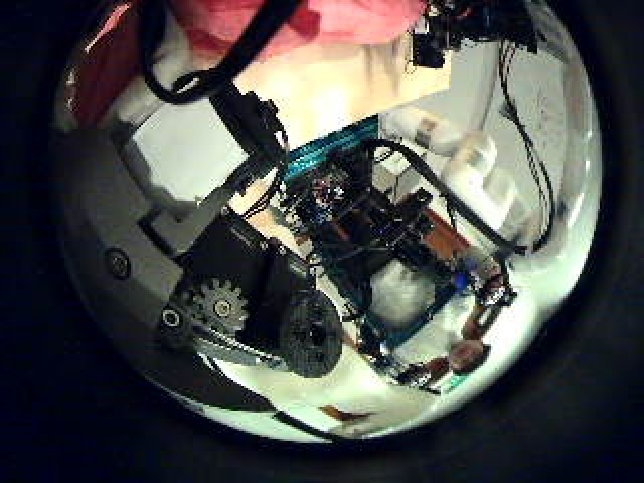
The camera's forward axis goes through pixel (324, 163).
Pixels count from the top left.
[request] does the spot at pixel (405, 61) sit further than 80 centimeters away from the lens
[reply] no
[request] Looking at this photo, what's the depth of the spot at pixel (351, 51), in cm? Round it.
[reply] The spot at pixel (351, 51) sits about 24 centimeters away.
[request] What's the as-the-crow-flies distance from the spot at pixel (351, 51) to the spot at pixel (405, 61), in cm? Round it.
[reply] The distance is about 18 centimeters.
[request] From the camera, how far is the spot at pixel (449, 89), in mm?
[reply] Roughly 770 millimeters from the viewpoint.
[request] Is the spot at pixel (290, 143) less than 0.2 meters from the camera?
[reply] no
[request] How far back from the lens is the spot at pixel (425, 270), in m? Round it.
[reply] That's 0.43 meters.
